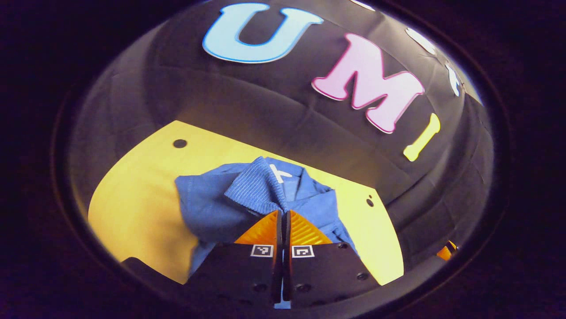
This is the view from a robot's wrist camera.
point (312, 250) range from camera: 0.067 m
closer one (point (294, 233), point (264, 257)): point (264, 257)
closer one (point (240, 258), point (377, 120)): point (240, 258)
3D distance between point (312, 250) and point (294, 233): 0.031 m
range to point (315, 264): 0.054 m
